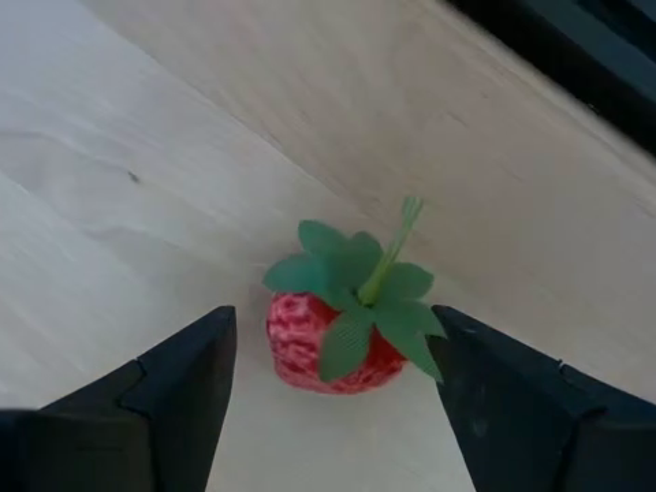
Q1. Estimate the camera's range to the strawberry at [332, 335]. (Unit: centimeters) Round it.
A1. 10 cm from the camera.

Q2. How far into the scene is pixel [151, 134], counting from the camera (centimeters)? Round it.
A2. 11 cm.

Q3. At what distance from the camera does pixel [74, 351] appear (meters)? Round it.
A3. Roughly 0.11 m from the viewpoint.

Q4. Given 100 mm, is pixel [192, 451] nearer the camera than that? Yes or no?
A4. Yes

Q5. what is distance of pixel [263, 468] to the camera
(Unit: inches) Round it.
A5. I'd estimate 5 in.

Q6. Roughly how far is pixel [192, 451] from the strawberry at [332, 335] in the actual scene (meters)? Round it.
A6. ~0.04 m

